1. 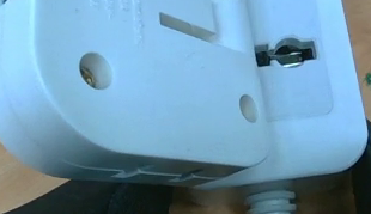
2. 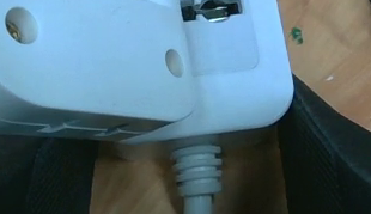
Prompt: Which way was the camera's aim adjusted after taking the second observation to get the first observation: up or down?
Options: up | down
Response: up

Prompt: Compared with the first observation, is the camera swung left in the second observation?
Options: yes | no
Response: no

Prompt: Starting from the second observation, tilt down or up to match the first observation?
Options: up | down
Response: up

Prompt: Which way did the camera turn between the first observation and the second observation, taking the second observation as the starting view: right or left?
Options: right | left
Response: left

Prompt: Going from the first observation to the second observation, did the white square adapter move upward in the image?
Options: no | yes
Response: yes

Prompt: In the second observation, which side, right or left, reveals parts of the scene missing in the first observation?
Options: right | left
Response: right

